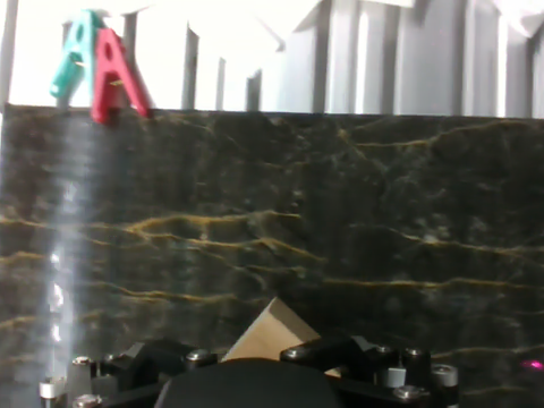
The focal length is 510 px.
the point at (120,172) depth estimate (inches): 12.2
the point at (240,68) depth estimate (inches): 12.2
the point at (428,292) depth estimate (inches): 11.5
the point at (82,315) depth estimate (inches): 12.0
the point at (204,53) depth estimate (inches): 12.3
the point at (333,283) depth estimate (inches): 11.7
